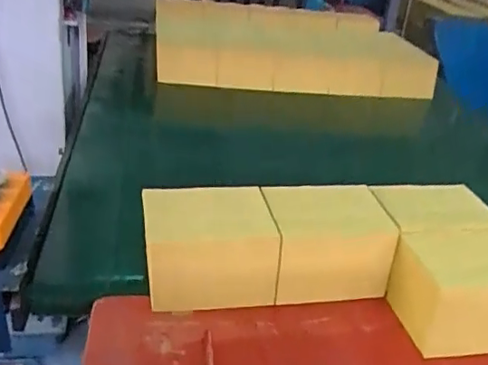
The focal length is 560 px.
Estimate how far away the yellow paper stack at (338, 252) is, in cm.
77.7
